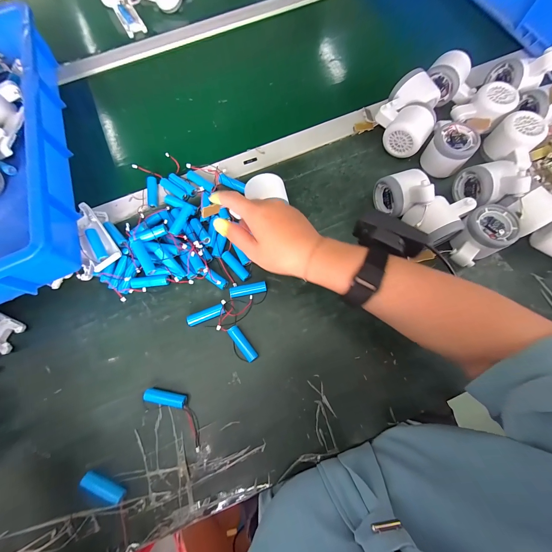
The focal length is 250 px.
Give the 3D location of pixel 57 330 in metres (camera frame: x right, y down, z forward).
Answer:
(-0.301, 0.075, 0.339)

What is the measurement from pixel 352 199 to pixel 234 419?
0.35 meters

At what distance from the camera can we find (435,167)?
37.7cm

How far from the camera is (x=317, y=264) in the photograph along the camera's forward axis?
242 mm

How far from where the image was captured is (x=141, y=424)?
304 mm

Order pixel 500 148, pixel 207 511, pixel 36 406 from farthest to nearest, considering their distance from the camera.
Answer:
pixel 500 148
pixel 36 406
pixel 207 511

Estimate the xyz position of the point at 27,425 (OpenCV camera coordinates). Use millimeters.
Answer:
(-316, 190, 314)

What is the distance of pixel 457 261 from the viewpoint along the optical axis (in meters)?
0.32

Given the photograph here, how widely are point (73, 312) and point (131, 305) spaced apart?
0.08m

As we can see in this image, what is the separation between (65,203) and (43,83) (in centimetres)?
22.6

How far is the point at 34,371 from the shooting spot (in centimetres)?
32.8

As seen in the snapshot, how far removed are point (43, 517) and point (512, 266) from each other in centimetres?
67.6

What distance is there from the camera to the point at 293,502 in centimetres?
23.7

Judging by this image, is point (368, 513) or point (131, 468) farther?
point (131, 468)

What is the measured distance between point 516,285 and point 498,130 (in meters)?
0.23

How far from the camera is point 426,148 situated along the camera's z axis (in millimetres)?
378

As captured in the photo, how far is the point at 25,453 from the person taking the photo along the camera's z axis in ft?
1.00

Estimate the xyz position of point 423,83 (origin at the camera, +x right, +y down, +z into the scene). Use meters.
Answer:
(0.226, -0.296, 0.378)

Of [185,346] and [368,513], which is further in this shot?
[185,346]

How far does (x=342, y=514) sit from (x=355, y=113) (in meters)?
0.53

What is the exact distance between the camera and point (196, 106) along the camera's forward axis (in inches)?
17.91

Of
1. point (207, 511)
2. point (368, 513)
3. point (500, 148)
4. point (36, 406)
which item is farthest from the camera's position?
point (500, 148)

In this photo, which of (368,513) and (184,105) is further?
(184,105)
